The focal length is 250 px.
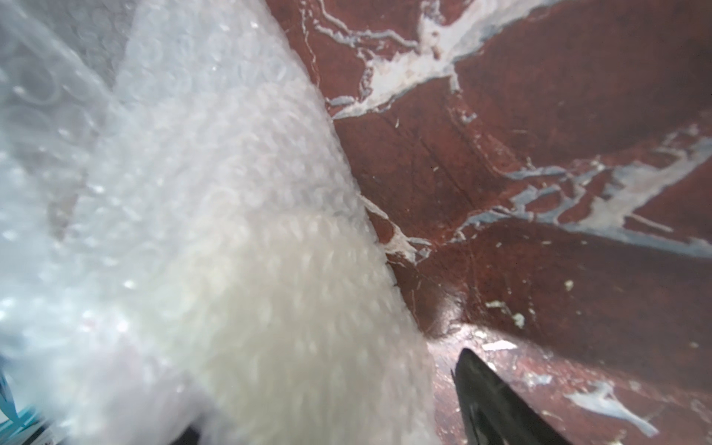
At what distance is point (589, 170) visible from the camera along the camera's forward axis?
0.080 metres

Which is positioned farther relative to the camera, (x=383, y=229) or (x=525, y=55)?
(x=383, y=229)

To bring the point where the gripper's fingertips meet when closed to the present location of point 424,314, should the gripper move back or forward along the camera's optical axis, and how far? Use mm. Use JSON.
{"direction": "forward", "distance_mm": 21}

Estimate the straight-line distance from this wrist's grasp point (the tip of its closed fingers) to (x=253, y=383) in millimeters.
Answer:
38

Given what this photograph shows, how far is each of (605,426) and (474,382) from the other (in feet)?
0.209

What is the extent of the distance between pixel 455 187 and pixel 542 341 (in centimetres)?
6.6

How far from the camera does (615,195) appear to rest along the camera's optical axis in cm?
7.9

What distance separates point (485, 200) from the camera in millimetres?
95

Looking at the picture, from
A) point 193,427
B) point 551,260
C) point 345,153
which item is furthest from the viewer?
point 345,153

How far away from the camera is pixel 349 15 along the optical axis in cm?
10.0

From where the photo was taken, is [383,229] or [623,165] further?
[383,229]

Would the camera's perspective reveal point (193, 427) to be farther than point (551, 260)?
No

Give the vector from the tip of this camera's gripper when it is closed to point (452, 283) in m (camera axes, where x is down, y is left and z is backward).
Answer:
(-0.025, -0.044, -0.012)

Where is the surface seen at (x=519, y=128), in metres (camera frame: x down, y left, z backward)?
(-0.029, -0.058, -0.085)

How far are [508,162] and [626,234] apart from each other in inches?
1.61

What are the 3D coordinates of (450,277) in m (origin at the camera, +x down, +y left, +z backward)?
(0.023, -0.043, -0.107)

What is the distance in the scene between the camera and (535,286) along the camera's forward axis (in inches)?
3.71

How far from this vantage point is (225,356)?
72mm

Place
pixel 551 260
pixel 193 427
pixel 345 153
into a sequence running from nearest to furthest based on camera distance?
1. pixel 193 427
2. pixel 551 260
3. pixel 345 153

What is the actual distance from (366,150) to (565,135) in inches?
2.72

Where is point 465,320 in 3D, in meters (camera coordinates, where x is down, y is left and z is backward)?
(0.041, -0.050, -0.108)

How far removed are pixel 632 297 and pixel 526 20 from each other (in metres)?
0.091

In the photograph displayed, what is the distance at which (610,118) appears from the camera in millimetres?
76

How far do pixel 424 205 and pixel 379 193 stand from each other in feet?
0.066

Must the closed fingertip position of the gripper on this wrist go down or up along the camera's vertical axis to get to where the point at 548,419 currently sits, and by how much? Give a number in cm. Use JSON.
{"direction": "down", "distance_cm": 2.7}

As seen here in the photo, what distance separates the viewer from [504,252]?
0.096m

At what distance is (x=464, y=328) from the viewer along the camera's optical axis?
10.9cm
